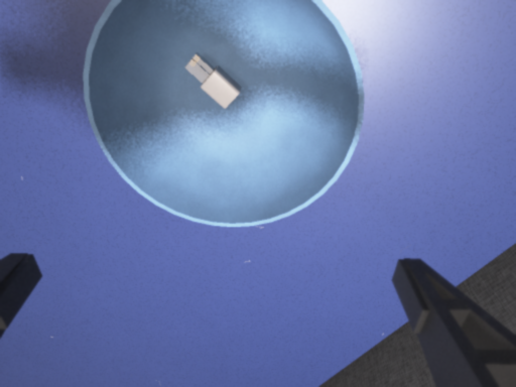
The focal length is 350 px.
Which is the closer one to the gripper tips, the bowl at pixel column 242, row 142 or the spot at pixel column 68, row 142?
The bowl
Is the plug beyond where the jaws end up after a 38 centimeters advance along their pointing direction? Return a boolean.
False
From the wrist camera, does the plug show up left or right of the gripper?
Left
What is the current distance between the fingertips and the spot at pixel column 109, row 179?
About 22.7 centimeters
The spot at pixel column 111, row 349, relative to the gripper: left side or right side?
Left
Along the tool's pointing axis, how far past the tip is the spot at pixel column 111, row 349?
About 19.0 centimeters
